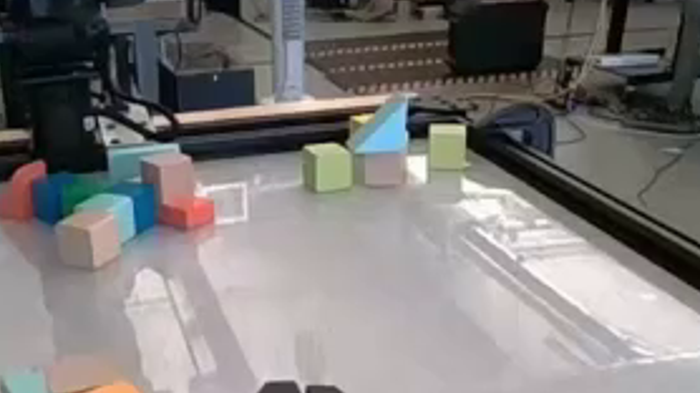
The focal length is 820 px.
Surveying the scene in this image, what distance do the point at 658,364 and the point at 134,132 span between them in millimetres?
474

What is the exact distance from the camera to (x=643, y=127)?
10.567 ft

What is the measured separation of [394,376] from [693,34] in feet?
11.007

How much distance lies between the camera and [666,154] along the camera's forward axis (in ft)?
9.547

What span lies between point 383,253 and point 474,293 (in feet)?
0.263

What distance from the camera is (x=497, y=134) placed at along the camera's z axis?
814 mm

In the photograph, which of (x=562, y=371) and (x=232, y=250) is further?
(x=232, y=250)

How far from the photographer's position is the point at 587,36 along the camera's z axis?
4.003 metres

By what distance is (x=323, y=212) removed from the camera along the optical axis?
2.153 feet

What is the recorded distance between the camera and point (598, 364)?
1.505ft

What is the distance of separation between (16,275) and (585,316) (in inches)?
14.58

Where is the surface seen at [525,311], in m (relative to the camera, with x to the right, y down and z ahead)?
(0.104, 0.070, 0.512)

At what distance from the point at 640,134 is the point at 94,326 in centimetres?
290.0

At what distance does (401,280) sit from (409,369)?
10.7cm

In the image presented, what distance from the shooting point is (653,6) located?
394.2 cm

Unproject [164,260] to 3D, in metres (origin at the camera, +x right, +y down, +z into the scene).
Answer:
(-0.131, 0.045, 0.565)

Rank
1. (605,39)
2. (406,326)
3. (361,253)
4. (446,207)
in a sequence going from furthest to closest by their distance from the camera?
(605,39)
(446,207)
(361,253)
(406,326)

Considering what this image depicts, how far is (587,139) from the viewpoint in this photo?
3053 mm

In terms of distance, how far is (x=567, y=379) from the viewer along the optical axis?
44.1cm

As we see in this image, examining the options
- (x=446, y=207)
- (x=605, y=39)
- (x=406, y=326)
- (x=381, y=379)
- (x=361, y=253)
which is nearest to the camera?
(x=381, y=379)

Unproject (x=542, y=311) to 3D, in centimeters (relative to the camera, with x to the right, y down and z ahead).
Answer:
(11.4, 7.0, 51.4)

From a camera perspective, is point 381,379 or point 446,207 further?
point 446,207

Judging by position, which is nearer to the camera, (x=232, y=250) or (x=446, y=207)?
(x=232, y=250)
